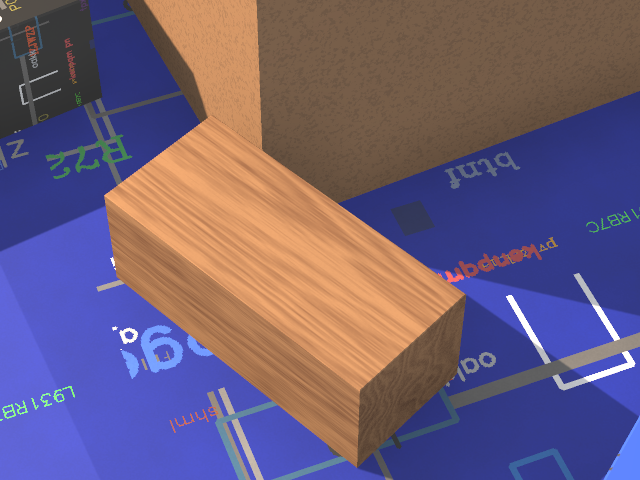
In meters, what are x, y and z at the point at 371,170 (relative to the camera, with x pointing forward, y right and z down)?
(0.674, 0.021, -0.028)

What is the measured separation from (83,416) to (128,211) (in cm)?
7.8

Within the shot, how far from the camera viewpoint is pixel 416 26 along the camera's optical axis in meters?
0.621

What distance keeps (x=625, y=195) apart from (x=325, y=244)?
0.494 feet

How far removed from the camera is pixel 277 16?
0.583 meters

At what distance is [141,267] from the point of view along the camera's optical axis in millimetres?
631

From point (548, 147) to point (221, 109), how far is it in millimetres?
141

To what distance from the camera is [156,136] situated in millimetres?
703

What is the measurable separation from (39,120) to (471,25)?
0.195 metres

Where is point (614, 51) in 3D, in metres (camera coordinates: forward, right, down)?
(0.690, 0.124, -0.079)

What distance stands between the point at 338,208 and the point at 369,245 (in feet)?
0.069

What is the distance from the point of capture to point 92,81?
0.706m

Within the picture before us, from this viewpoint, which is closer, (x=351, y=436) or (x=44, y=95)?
(x=351, y=436)

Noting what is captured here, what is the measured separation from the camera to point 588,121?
0.709 metres

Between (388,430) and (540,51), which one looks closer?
(388,430)

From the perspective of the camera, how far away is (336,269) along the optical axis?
593 millimetres

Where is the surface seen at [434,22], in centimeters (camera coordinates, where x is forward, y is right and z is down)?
(62.4, 4.3, -8.3)

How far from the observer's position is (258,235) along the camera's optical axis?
1.979 ft

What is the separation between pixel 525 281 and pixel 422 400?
0.243ft

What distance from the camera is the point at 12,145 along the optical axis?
699mm
